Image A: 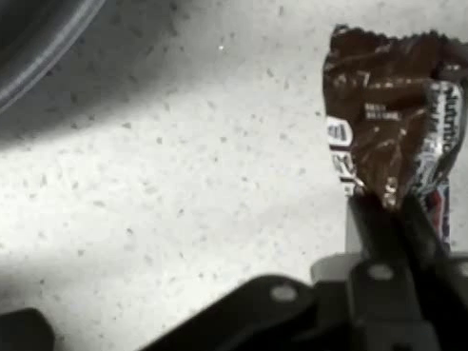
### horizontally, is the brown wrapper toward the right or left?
Right

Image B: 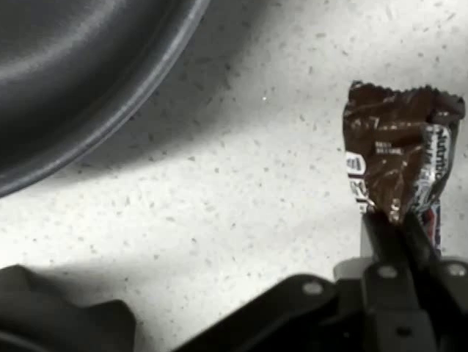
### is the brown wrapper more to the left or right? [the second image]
Right

